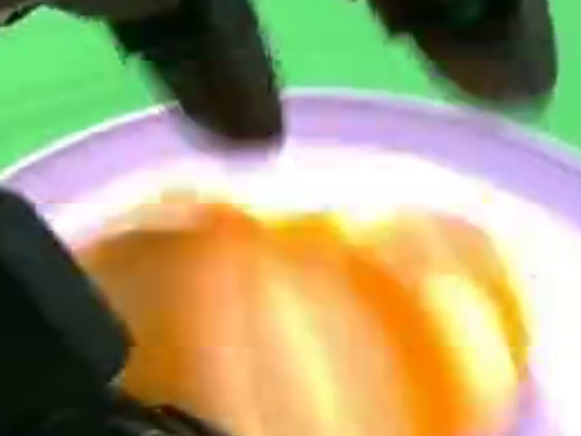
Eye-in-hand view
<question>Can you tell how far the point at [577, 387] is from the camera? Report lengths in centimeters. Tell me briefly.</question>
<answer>The point at [577, 387] sits 20.7cm from the camera.</answer>
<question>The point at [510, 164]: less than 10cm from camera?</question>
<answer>No.</answer>
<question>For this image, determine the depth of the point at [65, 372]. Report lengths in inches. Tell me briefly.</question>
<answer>In this image, the depth of the point at [65, 372] is roughly 3.9in.</answer>
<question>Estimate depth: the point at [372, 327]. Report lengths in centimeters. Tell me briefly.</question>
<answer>Measured from the camera, the point at [372, 327] is 15.8cm away.</answer>
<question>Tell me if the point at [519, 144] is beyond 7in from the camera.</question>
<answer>Yes.</answer>
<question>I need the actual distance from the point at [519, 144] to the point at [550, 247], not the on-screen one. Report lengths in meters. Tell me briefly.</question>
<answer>The distance of the point at [519, 144] from the point at [550, 247] is about 0.032m.</answer>
